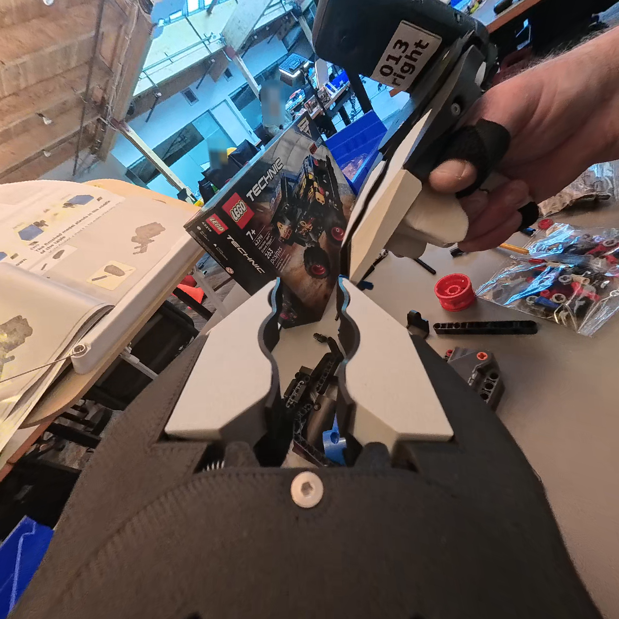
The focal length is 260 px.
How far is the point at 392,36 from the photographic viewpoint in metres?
0.16

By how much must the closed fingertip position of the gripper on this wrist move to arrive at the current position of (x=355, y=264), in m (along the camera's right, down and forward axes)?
(0.026, -0.010, -0.003)

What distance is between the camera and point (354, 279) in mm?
151

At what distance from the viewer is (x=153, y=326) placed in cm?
127.4

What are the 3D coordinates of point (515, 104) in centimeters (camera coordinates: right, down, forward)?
(11.1, -11.0, 13.9)

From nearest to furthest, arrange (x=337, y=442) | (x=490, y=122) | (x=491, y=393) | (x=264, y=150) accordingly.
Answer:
1. (x=490, y=122)
2. (x=491, y=393)
3. (x=337, y=442)
4. (x=264, y=150)

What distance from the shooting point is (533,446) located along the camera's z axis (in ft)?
0.50

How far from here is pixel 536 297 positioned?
20.3 cm

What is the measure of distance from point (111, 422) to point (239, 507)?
3360 millimetres

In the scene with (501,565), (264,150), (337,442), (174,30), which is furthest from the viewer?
(174,30)

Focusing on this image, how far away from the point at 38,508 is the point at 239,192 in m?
2.16

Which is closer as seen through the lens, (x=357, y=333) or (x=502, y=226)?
(x=357, y=333)

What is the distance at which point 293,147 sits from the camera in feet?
1.20

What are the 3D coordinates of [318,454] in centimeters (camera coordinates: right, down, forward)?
(0.7, 12.1, 21.8)

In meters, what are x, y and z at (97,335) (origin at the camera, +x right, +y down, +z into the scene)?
(-0.206, 0.025, 0.252)

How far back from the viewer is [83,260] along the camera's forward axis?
31.4cm

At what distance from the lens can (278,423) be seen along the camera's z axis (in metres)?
0.26

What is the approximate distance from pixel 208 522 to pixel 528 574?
0.168ft

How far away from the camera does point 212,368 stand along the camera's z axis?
0.08 m

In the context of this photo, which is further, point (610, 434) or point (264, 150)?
point (264, 150)

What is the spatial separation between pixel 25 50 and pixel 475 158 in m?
5.64

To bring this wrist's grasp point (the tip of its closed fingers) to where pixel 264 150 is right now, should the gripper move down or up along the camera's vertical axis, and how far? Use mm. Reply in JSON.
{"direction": "up", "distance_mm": 194}

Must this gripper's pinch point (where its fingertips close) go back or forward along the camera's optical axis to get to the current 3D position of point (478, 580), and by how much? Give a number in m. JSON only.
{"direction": "back", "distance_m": 0.112}

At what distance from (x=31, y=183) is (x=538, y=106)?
638 mm

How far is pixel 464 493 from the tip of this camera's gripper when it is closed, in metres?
0.12

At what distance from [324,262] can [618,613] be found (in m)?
0.35

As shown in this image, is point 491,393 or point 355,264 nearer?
point 355,264
